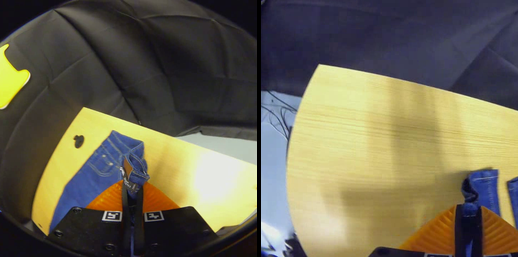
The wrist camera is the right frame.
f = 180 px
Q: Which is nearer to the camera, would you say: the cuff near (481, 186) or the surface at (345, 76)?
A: Looking at the cuff near (481, 186) and the surface at (345, 76), what sits nearer the lens is the cuff near (481, 186).
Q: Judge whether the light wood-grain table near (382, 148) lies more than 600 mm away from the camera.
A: no
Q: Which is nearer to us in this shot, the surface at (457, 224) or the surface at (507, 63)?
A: Of the surface at (457, 224) and the surface at (507, 63), the lower depth value goes to the surface at (457, 224).
